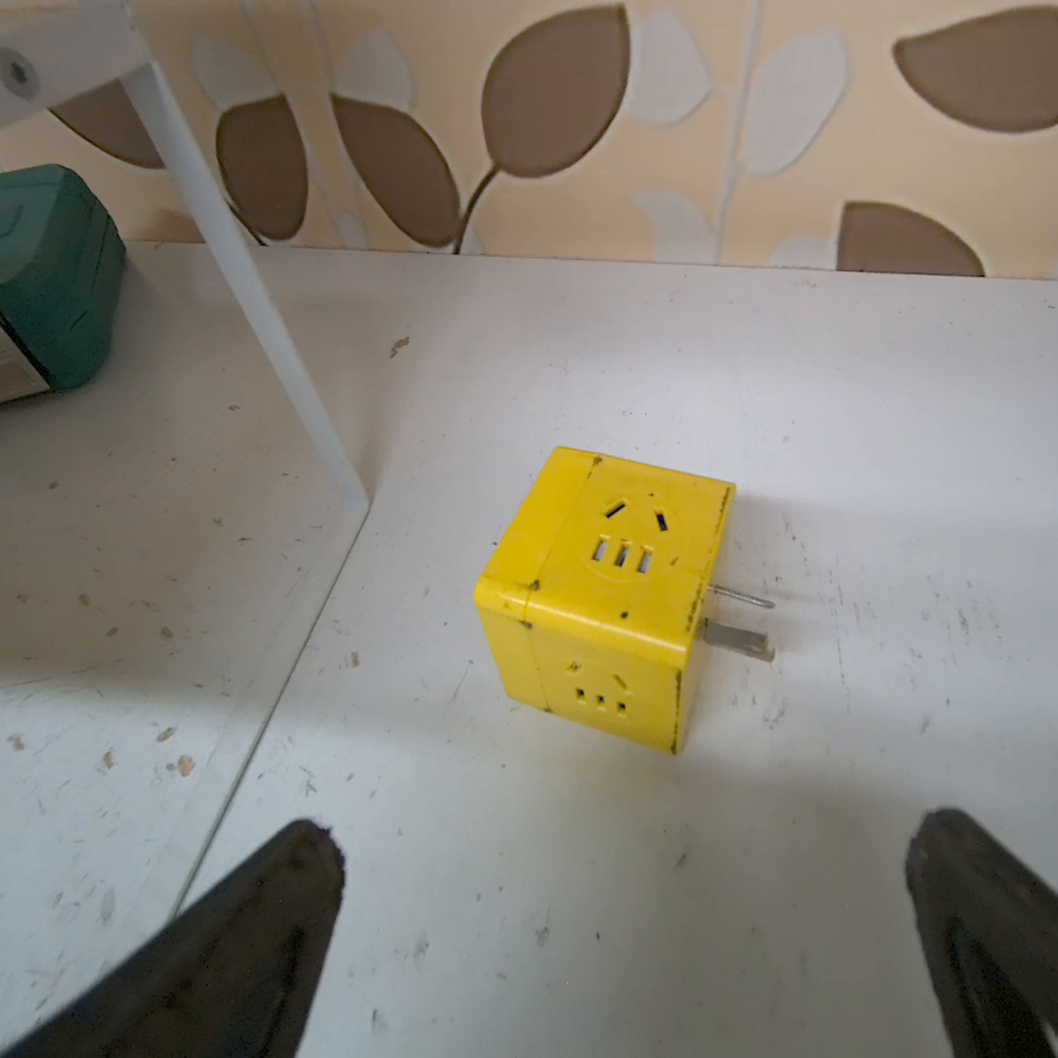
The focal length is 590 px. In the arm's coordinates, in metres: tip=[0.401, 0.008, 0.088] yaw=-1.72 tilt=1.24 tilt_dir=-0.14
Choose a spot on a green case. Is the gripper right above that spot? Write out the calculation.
Green case: at (3, 244)
Spot straight below the gripper: (626, 962)
Offset right in the image ≈ -0.322 m
Offset up in the image ≈ 0.277 m
Image right, in the arm's axes = (cos(yaw), sin(yaw)) = (cos(-1.72), sin(-1.72)) = (-0.149, -0.989)
Image up, in the arm's axes = (-sin(yaw), cos(yaw)) = (0.989, -0.149)
Move = offset right × image right + offset up × image up = -0.322 × (-0.149, -0.989) + 0.277 × (0.989, -0.149) = (0.322, 0.277) m
Goal = tip + move = (0.401, 0.008) + (0.322, 0.277) = (0.723, 0.285) m
Distance to move = √(0.322² + 0.277²) = 0.425 m
Lined up (within 0.02 m)? 0.425 ≥ 0.02, so no
